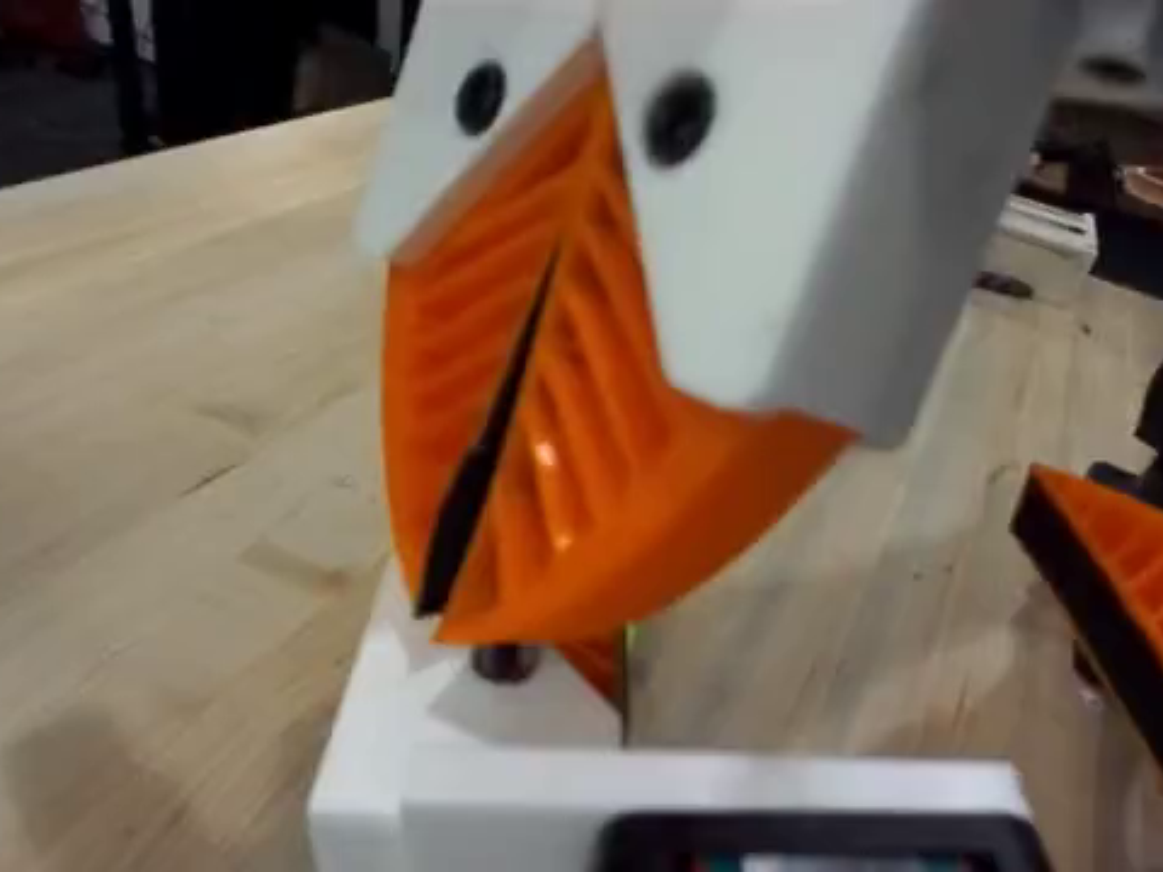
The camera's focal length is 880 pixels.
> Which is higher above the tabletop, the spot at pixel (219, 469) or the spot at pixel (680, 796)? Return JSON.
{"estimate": "spot at pixel (680, 796)"}
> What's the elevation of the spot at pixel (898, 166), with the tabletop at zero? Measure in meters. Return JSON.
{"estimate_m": 0.26}
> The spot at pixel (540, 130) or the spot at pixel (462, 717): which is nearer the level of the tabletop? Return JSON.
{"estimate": "spot at pixel (462, 717)"}
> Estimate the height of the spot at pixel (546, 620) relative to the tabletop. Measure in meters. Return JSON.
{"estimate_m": 0.20}
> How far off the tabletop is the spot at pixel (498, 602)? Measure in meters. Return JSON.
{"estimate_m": 0.20}
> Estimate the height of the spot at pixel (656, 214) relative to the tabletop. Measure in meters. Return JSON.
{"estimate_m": 0.25}
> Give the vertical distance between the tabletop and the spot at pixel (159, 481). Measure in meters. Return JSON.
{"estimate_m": 0.00}
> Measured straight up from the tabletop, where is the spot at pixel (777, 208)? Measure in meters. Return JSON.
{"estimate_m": 0.25}
